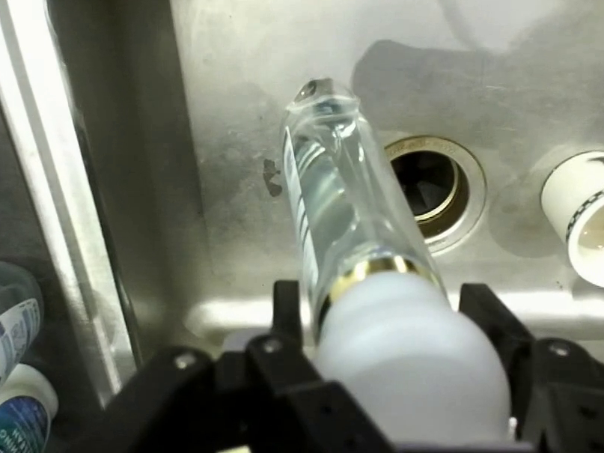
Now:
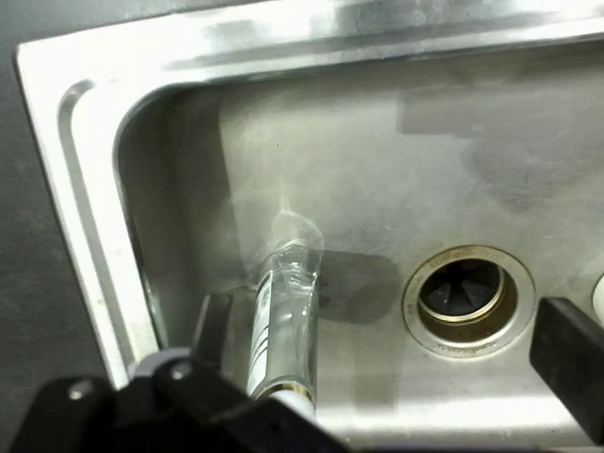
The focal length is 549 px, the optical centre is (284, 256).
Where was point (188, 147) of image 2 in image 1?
[135, 11]
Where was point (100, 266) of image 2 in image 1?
[32, 115]
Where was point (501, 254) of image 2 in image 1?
[454, 146]
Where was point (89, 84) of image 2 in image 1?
out of view
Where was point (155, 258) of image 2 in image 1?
[92, 115]
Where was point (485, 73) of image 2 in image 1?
out of view
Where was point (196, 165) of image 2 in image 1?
[143, 32]
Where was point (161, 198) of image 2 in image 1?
[101, 55]
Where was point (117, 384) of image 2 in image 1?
[55, 248]
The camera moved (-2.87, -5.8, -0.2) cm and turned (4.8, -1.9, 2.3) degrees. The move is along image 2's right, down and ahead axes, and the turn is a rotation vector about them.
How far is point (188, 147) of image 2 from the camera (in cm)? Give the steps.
Same point in image 1: (135, 11)
Lens distortion: small
Corrected for the turn = (135, 11) rotated by (-4.8, 1.9, -2.3) degrees = (150, 72)
Parallax in y = 72 − 147 = -75 px
Pixels from centre = 72 − 256 = -184 px
Depth = (focal length × move down − pixels from centre × move ahead) / parallax = (549 × (-5.8) − (-184) × (-0.2)) / (-75) = (-3184.2 − 36.8) / (-75) = -3221 / (-75) = 42.9 cm
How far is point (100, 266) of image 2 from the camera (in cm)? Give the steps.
Same point in image 1: (32, 115)
Lens distortion: small
Corrected for the turn = (32, 115) rotated by (-4.8, 1.9, -2.3) degrees = (53, 174)
Parallax in y = 174 − 266 = -92 px
Pixels from centre = 174 − 256 = -82 px
Depth = (focal length × move down − pixels from centre × move ahead) / parallax = (549 × (-5.8) − (-82) × (-0.2)) / (-92) = (-3184.2 − 16.4) / (-92) = -3200.6 / (-92) = 34.8 cm
